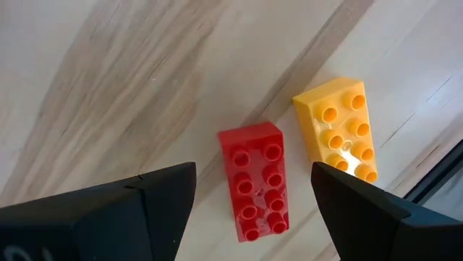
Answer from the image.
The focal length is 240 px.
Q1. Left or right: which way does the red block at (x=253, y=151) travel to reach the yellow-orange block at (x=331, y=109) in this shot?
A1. right

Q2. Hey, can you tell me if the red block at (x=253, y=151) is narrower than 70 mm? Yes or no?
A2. yes

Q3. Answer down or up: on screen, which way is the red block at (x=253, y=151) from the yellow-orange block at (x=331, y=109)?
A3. down

